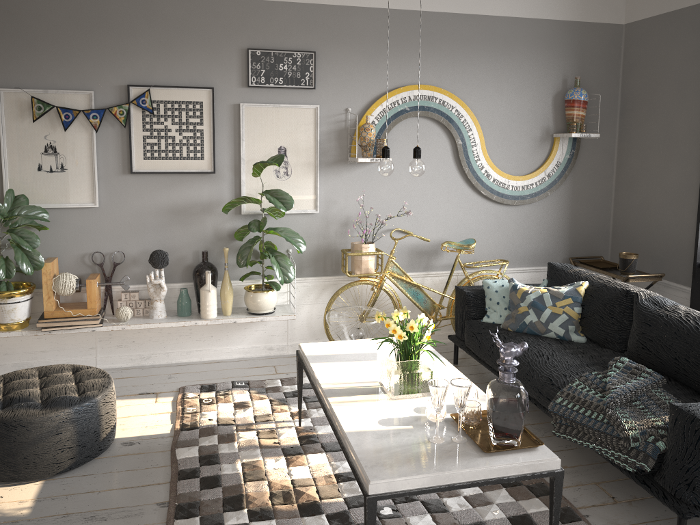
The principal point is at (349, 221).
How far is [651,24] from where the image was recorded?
15.5ft

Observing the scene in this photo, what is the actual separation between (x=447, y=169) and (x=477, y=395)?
101 inches

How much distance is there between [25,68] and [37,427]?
239cm

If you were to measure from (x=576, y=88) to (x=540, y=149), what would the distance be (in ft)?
1.80

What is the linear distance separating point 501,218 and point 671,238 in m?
1.26

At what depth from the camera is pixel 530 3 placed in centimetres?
481

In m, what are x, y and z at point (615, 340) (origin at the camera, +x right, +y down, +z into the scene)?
(1.57, 0.71, 3.59)

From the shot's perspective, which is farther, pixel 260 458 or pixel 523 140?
pixel 523 140

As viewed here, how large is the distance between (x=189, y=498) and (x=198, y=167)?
7.60 feet

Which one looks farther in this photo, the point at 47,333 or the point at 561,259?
the point at 561,259

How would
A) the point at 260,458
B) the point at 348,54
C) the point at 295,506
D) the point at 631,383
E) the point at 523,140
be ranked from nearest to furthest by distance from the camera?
1. the point at 295,506
2. the point at 631,383
3. the point at 260,458
4. the point at 348,54
5. the point at 523,140

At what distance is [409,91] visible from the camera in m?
4.62

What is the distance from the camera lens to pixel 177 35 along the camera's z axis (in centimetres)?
420

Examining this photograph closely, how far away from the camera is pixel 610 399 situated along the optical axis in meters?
2.76

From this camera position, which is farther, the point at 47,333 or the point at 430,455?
the point at 47,333

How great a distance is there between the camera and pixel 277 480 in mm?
2869

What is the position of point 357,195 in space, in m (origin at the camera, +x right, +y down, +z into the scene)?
(0.06, -0.20, 4.66)

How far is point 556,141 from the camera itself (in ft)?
16.3

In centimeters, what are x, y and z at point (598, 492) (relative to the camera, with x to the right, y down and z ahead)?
(117, 127, 284)

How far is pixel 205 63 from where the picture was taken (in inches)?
168

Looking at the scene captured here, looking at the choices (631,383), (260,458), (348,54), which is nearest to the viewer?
(631,383)

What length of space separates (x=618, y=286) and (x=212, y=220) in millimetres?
2763

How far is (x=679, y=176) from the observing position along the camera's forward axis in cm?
449
